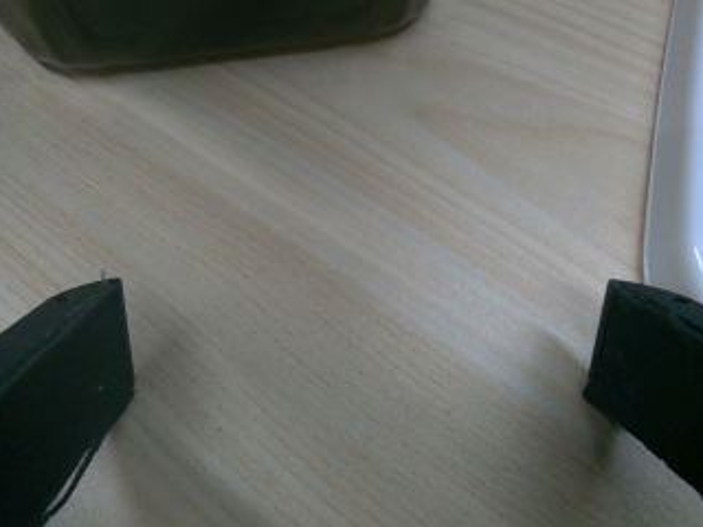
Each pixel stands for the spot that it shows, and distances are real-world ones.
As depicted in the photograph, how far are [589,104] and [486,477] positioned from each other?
103 millimetres

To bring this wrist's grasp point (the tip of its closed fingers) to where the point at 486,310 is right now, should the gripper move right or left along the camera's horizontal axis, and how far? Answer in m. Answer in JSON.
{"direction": "right", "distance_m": 0.028}

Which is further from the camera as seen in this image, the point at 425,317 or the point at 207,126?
the point at 207,126

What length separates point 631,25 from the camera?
0.497 ft

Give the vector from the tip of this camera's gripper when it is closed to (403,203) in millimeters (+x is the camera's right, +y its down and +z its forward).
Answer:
(12, -21, 4)

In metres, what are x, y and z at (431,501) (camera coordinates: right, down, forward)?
(0.014, 0.043, 0.088)

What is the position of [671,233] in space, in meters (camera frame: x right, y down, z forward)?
(0.074, -0.007, 0.116)

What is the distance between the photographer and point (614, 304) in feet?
0.260

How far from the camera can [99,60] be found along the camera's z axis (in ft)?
0.408

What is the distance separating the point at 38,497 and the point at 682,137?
154 mm

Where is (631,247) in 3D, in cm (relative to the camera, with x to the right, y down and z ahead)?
(6.4, -0.4, 11.5)

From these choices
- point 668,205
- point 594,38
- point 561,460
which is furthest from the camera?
point 594,38

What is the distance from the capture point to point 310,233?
11.1 cm

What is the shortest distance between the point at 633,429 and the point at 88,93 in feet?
0.484

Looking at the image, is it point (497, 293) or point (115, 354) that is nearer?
point (115, 354)

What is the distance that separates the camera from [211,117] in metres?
0.126

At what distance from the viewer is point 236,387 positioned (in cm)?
9.4

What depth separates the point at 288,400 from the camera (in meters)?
0.094

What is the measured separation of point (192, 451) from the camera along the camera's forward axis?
8.8cm

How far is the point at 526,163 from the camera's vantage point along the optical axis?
124 mm

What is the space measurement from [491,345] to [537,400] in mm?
13

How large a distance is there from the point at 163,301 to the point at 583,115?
0.118 metres

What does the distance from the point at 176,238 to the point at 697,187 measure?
0.402 feet

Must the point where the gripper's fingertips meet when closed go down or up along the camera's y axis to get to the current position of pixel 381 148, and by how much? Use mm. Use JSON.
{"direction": "up", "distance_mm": 36}

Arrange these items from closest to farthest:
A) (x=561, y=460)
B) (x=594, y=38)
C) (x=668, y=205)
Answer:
(x=561, y=460)
(x=668, y=205)
(x=594, y=38)

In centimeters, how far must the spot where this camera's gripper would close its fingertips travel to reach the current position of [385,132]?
4.4

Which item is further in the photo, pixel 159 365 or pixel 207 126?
pixel 207 126
